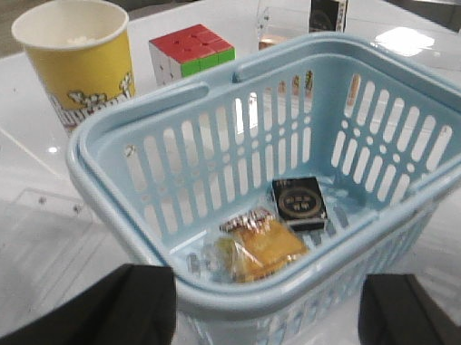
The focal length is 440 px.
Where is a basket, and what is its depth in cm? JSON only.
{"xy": [128, 169], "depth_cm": 39.2}
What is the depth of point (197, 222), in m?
0.500
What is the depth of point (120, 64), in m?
0.495
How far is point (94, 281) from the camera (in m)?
0.461
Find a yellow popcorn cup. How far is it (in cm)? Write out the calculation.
Pixel: (82, 85)
Edge pixels: (39, 76), (125, 29)
Apparent size = √((125 − 39)² + (76 − 29)²) = 98 px
Physical size ≈ 10.7 cm
Distance from the camera = focal length × physical size / apparent size = 440 × 10.7 / 98 = 48.0 cm
